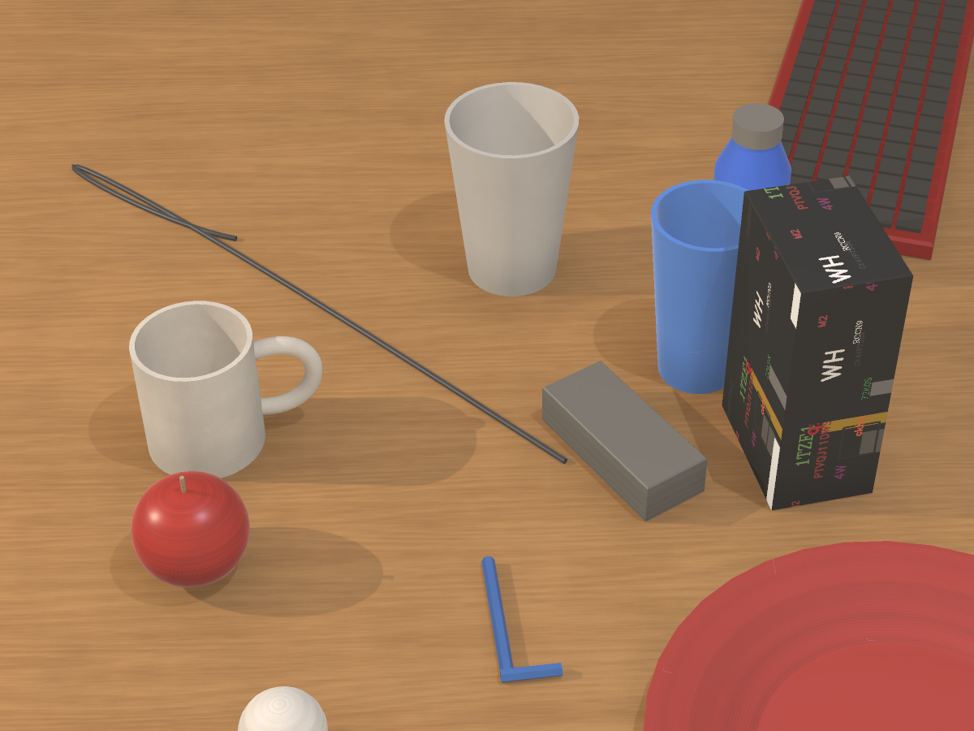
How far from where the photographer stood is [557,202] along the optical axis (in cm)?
109.0

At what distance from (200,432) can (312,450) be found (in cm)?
7.3

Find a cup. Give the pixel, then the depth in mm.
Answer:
(695, 280), 997 mm

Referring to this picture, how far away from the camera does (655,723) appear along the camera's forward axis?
33.89 inches

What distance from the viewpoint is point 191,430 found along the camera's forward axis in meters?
0.99

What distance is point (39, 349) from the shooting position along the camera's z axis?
3.607ft

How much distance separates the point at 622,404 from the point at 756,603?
0.15 m

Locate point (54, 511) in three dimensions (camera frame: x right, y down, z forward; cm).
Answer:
(-24.0, 8.1, 99.8)

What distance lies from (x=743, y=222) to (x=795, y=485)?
0.481ft

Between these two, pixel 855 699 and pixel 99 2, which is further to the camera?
pixel 99 2

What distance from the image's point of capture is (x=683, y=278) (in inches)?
39.34

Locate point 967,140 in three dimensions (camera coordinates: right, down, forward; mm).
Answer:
(335, -156, 1252)

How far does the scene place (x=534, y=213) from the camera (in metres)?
1.08

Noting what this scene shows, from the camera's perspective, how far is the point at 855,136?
4.048ft

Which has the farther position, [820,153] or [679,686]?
[820,153]

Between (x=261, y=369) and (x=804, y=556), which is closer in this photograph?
(x=804, y=556)

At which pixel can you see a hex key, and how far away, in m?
[502, 634], 0.921 m

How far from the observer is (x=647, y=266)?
45.38 inches

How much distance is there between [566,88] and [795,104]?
6.54 inches
